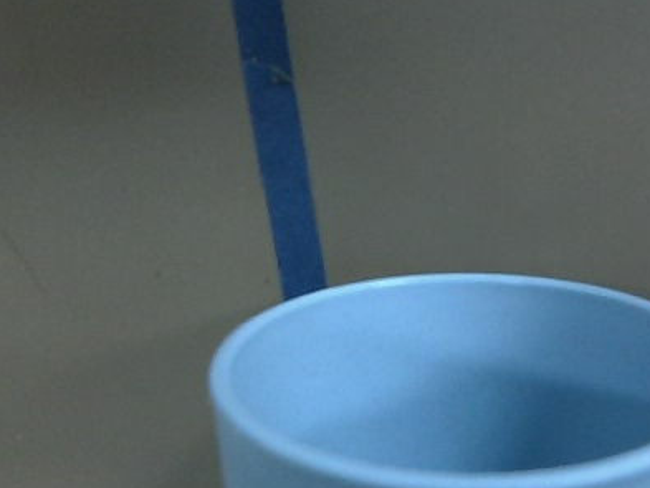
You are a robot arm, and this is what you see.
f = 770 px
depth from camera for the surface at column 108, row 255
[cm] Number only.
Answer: 17.3
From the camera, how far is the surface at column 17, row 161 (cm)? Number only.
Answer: 17.1
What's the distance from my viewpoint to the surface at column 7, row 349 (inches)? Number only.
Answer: 7.1
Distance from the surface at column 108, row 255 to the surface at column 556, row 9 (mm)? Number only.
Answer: 108
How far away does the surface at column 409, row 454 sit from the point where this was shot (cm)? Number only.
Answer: 15.9
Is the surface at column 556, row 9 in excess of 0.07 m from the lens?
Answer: Yep
